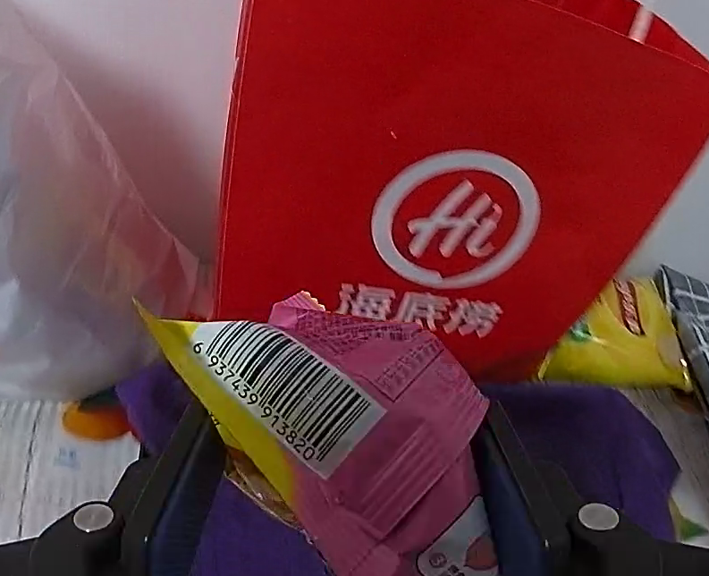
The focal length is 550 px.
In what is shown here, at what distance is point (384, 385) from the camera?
99 mm

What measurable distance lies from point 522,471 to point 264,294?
0.713 ft

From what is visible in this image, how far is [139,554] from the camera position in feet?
0.226

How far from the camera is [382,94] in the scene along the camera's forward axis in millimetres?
207

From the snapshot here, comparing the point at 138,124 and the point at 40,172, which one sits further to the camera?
the point at 138,124

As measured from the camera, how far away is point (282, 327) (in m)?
0.110

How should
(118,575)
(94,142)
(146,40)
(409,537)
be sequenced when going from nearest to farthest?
(118,575) < (409,537) < (94,142) < (146,40)

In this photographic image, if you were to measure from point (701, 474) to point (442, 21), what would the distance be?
412 millimetres

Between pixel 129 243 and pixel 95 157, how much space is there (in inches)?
1.98

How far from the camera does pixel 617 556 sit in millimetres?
65

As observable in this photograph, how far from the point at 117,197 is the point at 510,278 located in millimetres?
215

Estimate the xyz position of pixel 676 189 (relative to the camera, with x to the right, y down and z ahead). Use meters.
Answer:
(0.168, -0.050, 0.249)

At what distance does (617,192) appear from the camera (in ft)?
0.824

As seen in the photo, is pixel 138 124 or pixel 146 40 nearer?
pixel 146 40

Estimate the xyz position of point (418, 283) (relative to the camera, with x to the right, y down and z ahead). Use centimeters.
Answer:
(3.4, -0.2, 29.1)

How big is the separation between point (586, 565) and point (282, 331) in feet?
0.229

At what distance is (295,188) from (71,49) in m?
0.184

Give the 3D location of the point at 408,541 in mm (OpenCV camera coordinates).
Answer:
(9, 44, 88)

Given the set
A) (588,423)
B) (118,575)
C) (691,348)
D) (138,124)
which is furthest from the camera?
(691,348)

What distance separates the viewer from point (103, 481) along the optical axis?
0.276 m

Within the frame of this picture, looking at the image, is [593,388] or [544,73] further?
[593,388]

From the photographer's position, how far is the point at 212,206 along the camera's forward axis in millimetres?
379

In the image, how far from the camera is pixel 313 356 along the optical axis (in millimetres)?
103
